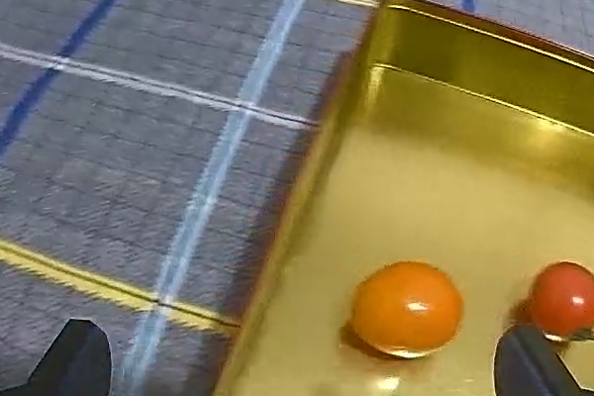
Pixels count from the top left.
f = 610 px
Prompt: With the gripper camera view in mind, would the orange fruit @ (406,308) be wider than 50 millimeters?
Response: No

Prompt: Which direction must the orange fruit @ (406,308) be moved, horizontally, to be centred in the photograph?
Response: Left

